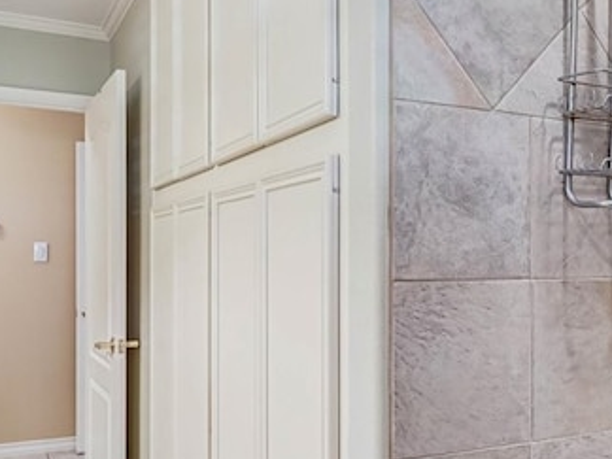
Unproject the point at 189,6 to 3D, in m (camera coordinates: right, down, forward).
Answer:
(-0.38, -0.71, 2.17)

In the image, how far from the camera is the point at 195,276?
2.03 meters

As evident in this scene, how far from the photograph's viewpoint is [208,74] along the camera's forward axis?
6.48 ft

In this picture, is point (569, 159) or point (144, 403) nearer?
point (569, 159)

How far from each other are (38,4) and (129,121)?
79 cm

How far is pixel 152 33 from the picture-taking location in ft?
8.48

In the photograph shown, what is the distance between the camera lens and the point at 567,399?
1351 millimetres

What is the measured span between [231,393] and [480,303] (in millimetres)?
785

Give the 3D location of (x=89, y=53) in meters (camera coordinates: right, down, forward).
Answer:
(-1.15, -0.92, 3.52)

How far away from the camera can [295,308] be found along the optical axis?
139cm

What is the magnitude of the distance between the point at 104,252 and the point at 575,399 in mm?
2143

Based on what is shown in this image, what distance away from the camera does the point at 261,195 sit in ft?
5.19

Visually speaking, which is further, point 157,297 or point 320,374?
point 157,297

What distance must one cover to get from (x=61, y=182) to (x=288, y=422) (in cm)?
352

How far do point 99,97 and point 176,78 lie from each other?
3.09 feet

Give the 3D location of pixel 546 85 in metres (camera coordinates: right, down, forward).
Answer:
(0.49, -0.29, 1.37)

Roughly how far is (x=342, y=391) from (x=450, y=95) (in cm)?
59

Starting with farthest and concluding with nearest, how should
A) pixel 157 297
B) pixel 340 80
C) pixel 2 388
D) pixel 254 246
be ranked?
pixel 2 388 → pixel 157 297 → pixel 254 246 → pixel 340 80

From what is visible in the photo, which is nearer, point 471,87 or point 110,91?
point 471,87

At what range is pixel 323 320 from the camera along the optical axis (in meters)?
1.26

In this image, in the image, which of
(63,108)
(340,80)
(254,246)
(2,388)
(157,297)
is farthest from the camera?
(2,388)

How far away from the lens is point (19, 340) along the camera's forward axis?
426cm

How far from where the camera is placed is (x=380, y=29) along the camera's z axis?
47.2 inches
